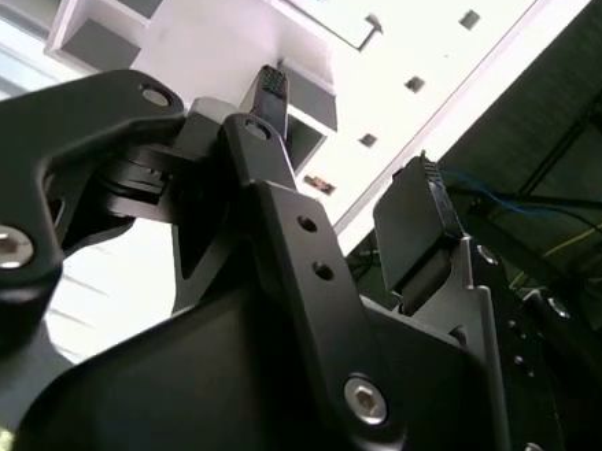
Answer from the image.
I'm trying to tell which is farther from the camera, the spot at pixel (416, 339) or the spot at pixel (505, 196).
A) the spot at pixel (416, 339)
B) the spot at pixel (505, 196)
B
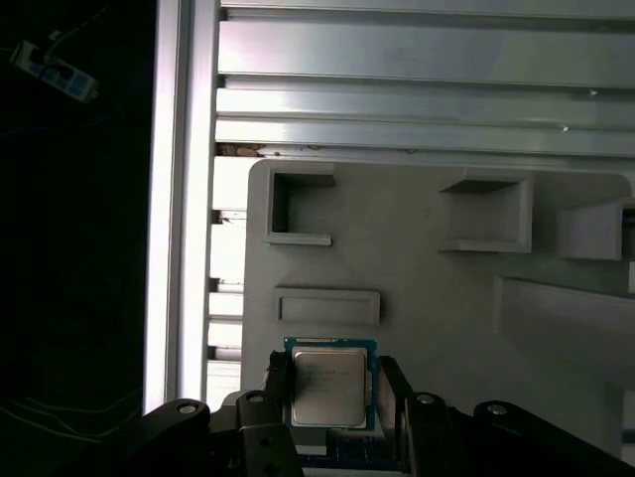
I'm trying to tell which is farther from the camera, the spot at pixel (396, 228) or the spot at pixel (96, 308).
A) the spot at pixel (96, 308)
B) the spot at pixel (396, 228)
A
